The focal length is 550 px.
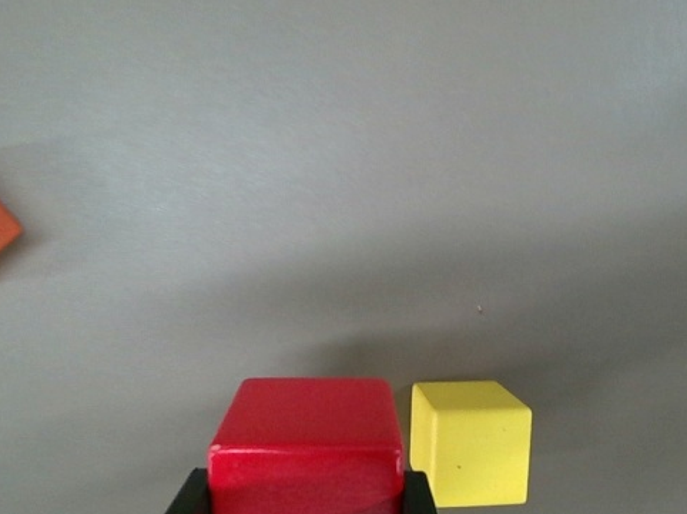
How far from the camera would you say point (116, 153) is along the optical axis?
0.282 metres

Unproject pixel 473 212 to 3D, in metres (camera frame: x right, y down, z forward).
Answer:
(0.071, -0.024, 0.304)

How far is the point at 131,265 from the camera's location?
0.941 feet

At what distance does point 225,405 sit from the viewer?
29.7 centimetres

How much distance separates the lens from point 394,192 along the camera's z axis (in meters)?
0.299

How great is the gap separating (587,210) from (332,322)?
0.156 meters

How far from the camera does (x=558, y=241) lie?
1.017ft

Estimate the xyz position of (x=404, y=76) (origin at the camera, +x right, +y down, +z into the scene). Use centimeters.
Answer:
(3.2, -9.4, 29.5)

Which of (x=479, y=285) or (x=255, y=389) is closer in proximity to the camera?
(x=255, y=389)

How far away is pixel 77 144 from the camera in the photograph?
0.919 feet

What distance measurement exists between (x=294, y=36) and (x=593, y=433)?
0.280 metres

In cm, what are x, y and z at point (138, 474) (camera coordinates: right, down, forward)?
(-11.2, 12.0, 29.5)

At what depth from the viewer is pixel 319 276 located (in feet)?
0.977

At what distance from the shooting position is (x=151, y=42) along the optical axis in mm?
281

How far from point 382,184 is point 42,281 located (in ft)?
0.604

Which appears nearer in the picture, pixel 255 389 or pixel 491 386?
pixel 255 389

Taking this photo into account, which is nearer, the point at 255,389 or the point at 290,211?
the point at 255,389

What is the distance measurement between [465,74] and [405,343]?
14.8 cm

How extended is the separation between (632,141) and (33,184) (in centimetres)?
32.0

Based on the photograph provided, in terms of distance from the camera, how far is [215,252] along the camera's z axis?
29.1 cm

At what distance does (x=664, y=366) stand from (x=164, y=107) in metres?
0.317
